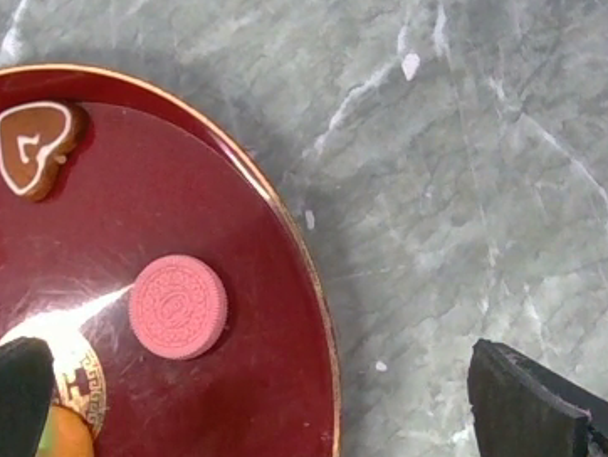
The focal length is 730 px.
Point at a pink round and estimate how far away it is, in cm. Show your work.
Location: (177, 294)
Endpoints: (178, 256), (178, 358)
Span in pixels = 358 − 256 = 102 px
Actual span ≈ 4.4 cm
Depth = focal length × actual span / span in pixels = 730 × 4.4 / 102 = 31.5 cm
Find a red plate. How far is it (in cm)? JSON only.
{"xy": [217, 424], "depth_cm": 31.0}
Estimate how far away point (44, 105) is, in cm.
34.2
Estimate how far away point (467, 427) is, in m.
0.280
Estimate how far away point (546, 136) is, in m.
0.279
